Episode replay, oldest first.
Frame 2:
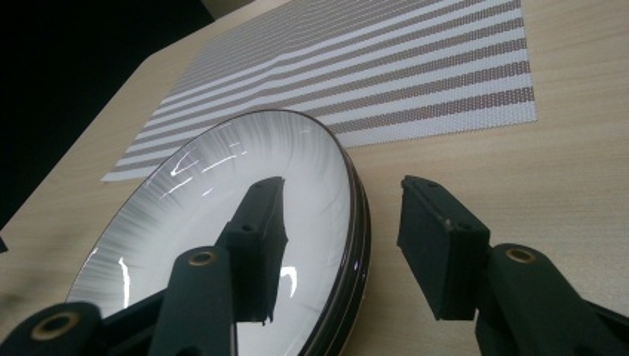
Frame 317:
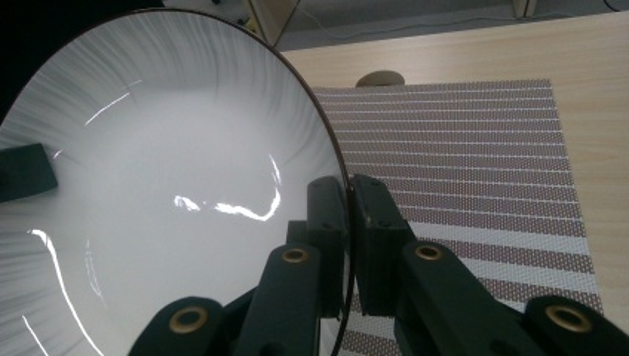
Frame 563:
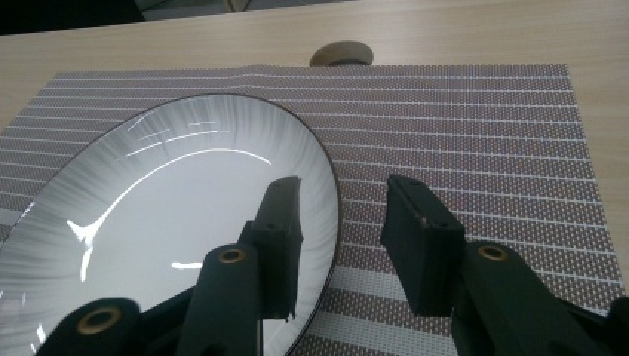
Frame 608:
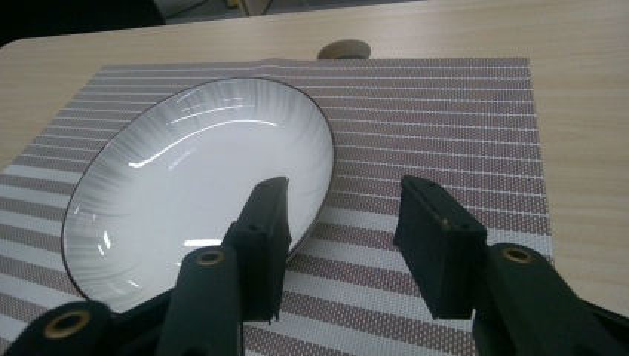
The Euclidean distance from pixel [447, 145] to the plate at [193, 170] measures 7.3 inches.
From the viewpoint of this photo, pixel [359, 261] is 7.3 inches away.
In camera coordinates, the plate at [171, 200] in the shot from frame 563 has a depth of 8.0 inches.
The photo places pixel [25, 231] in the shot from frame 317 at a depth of 6.4 inches.
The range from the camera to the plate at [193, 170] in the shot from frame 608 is 9.8 inches.
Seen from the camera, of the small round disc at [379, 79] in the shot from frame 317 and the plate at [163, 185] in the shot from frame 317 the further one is the small round disc.
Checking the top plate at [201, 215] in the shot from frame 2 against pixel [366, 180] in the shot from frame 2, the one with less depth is pixel [366, 180] in the shot from frame 2.
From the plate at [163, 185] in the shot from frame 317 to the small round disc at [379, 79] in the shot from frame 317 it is 9.8 inches.
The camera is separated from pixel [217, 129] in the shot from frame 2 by 8.7 inches.
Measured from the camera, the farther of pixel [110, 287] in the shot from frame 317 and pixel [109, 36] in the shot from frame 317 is pixel [110, 287] in the shot from frame 317.
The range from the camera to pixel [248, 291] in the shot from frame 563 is 2.4 inches.
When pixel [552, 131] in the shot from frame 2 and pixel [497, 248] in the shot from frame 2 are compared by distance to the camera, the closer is pixel [497, 248] in the shot from frame 2.
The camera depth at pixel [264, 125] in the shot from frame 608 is 9.9 inches.
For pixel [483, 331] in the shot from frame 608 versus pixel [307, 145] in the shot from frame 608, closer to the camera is pixel [483, 331] in the shot from frame 608.
